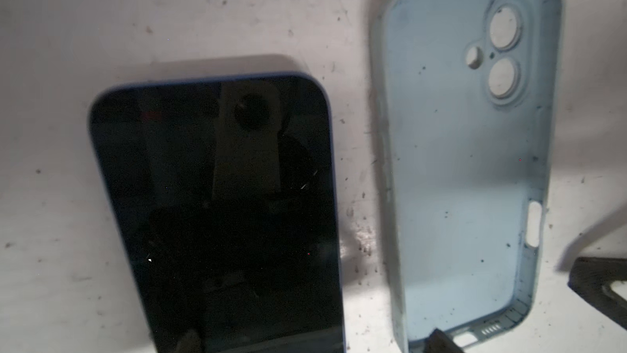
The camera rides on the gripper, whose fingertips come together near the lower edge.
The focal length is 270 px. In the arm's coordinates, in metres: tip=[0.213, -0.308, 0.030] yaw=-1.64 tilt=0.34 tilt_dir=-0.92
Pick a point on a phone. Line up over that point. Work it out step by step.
Phone: at (216, 226)
Going straight down, the gripper lands at: (299, 316)
Offset right in the image ≈ -0.029 m
Offset up in the image ≈ 0.039 m
Image right, in the arm's axes = (cos(yaw), sin(yaw)) = (cos(-1.64), sin(-1.64)) = (-0.069, -0.998)
Image up, in the arm's axes = (-sin(yaw), cos(yaw)) = (0.998, -0.069)
Move = offset right × image right + offset up × image up = -0.029 × (-0.069, -0.998) + 0.039 × (0.998, -0.069) = (0.041, 0.026) m
New position = tip + move = (0.213, -0.308) + (0.041, 0.026) = (0.254, -0.282) m
Distance to move = √(0.041² + 0.026²) = 0.049 m
Lined up before moving (within 0.02 m)? 0.049 ≥ 0.02, so no
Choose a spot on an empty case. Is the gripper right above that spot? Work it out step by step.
Empty case: at (463, 173)
Going straight down, the gripper lands at: (299, 316)
Offset right in the image ≈ 0.076 m
Offset up in the image ≈ 0.051 m
Image right, in the arm's axes = (cos(yaw), sin(yaw)) = (cos(-1.64), sin(-1.64)) = (-0.069, -0.998)
Image up, in the arm's axes = (-sin(yaw), cos(yaw)) = (0.998, -0.069)
Move = offset right × image right + offset up × image up = 0.076 × (-0.069, -0.998) + 0.051 × (0.998, -0.069) = (0.046, -0.079) m
New position = tip + move = (0.213, -0.308) + (0.046, -0.079) = (0.259, -0.387) m
Distance to move = √(0.046² + (-0.079)²) = 0.091 m
Lined up (within 0.02 m)? 0.091 ≥ 0.02, so no
